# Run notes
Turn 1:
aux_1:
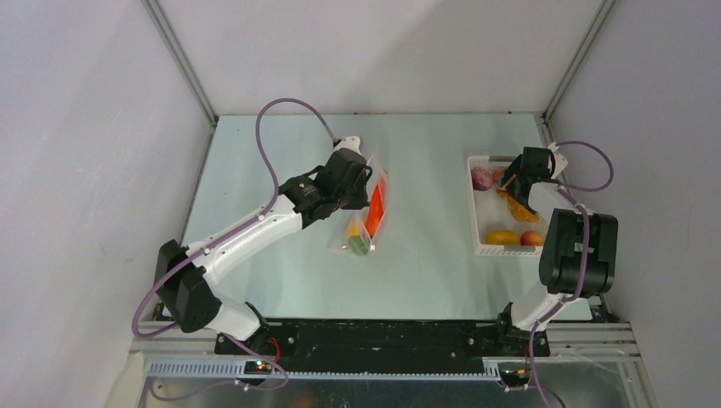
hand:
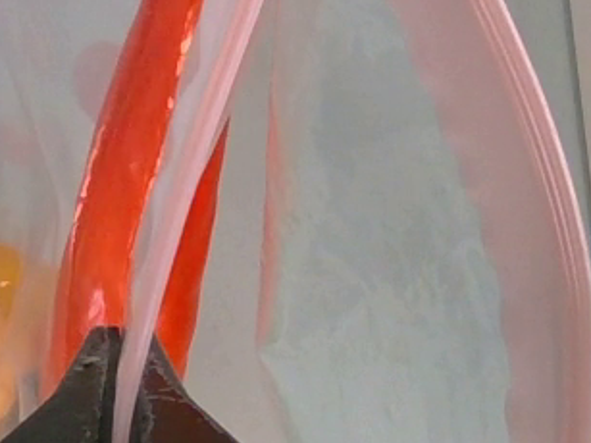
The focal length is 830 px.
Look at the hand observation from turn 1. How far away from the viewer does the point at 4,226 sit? 31.5 cm
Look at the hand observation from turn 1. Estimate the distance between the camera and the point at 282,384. 37.4 cm
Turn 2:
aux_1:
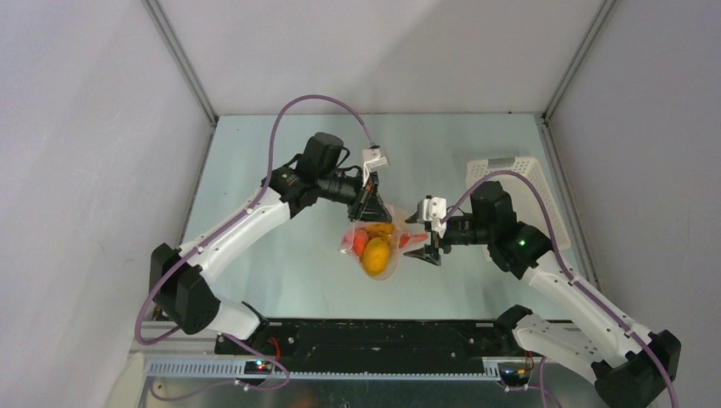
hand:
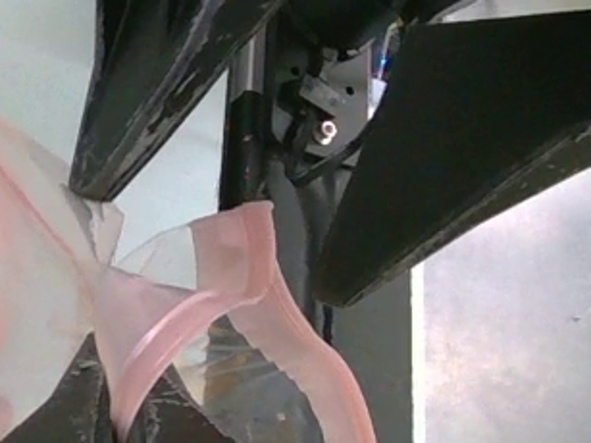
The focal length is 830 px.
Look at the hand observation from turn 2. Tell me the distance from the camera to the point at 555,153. 18.7 cm
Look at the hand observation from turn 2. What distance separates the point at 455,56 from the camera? 21.5 cm
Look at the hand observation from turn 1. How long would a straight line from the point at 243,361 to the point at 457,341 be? 11.0 cm
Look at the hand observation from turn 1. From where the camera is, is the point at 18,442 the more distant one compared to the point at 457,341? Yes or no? no
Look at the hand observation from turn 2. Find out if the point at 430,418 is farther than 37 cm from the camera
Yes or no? yes
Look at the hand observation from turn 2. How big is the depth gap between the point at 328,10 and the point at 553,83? 30.4 cm
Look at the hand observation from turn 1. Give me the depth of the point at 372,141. 39.2 cm
